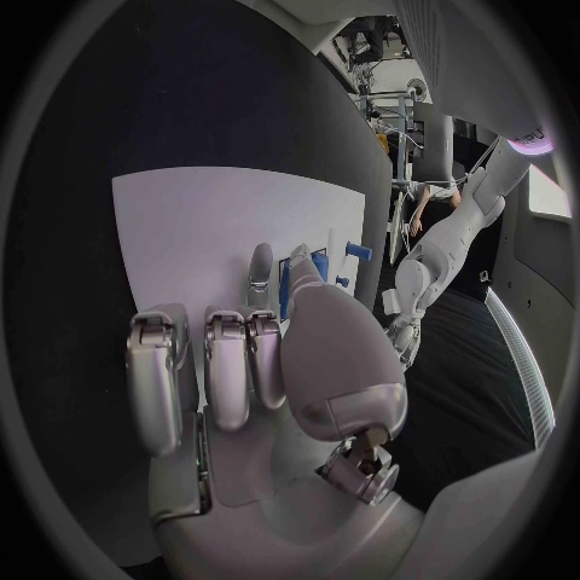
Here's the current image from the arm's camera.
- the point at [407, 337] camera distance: 31.8 cm.
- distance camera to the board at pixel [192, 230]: 9.4 cm.
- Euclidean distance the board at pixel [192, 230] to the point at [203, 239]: 0.9 cm.
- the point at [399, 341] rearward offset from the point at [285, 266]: 16.9 cm.
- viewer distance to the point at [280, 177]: 13.6 cm.
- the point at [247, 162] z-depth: 11.0 cm.
